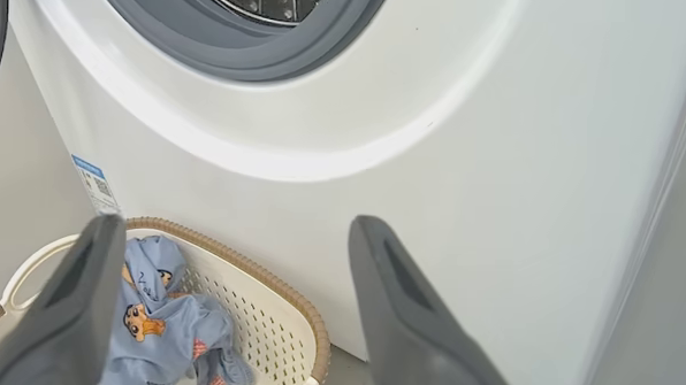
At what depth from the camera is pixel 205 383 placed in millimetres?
505

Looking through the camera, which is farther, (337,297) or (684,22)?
(337,297)

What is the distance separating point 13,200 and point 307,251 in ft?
1.744

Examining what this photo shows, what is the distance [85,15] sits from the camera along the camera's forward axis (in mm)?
465

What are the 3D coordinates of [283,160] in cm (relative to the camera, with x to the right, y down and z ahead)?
(-4.4, -2.4, 43.3)

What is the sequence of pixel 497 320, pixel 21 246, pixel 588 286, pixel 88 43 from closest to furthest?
pixel 588 286, pixel 497 320, pixel 88 43, pixel 21 246

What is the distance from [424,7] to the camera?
0.302 meters

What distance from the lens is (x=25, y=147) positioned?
33.97 inches

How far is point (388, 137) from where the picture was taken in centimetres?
36.1

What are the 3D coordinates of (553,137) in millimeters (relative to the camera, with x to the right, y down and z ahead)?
(97, -27, 293)

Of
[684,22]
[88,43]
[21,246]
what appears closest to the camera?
[684,22]

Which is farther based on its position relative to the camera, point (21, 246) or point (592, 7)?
point (21, 246)

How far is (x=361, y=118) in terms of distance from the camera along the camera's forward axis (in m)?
0.370

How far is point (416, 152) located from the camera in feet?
1.126

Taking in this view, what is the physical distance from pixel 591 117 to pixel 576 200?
0.049m

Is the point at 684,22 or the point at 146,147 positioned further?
the point at 146,147

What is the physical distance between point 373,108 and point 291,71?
63 millimetres

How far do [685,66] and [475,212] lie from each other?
0.440 ft

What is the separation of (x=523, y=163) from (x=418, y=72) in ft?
0.234

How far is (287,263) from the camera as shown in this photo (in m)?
0.507

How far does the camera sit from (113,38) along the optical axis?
0.465 meters

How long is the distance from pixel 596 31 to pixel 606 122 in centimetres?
4.3

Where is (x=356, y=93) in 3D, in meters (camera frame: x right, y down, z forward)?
(0.009, -0.062, 0.362)
